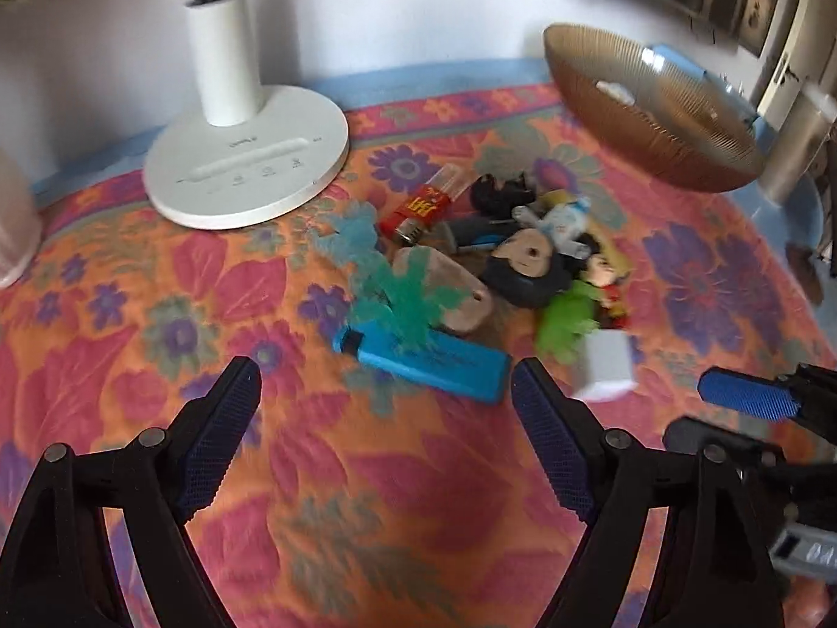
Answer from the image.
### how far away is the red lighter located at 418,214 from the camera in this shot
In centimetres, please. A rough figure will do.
22 cm

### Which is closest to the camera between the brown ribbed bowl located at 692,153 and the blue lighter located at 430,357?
The blue lighter

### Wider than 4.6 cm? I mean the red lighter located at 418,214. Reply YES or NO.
NO

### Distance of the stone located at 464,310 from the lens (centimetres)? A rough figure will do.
18 cm

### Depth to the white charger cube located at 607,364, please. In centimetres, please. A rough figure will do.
15 cm

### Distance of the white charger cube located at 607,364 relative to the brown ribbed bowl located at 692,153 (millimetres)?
179 mm

